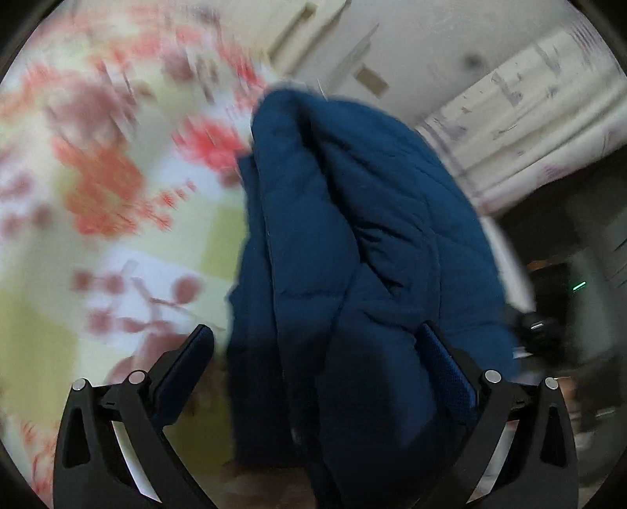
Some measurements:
Question: Tell me the distance from the viewpoint to point (459, 108).
Answer: 77.7 centimetres

Question: Order point (491, 150) and point (519, 235) by distance to the camera: which is closest?
Answer: point (491, 150)

Question: How far off is point (163, 125) from whoever took this picture?
Answer: 13.3 centimetres

Question: Which is the far one, point (391, 106) or point (209, 117)?
Answer: point (391, 106)

